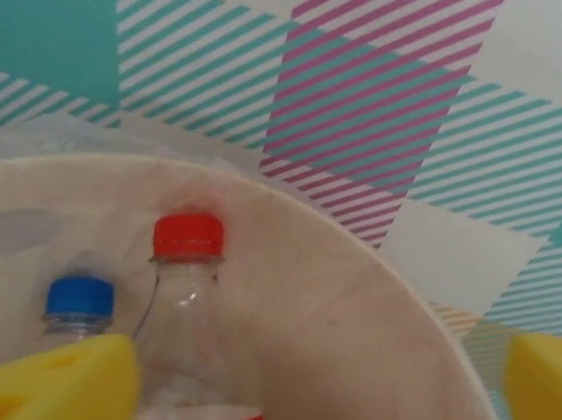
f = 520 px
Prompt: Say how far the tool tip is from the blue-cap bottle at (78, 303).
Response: 187mm

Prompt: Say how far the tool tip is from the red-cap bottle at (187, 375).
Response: 127mm

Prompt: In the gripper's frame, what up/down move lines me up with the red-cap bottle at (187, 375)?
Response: down: 89mm

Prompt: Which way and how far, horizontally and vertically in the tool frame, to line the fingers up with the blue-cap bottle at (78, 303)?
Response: left: 111mm; down: 91mm

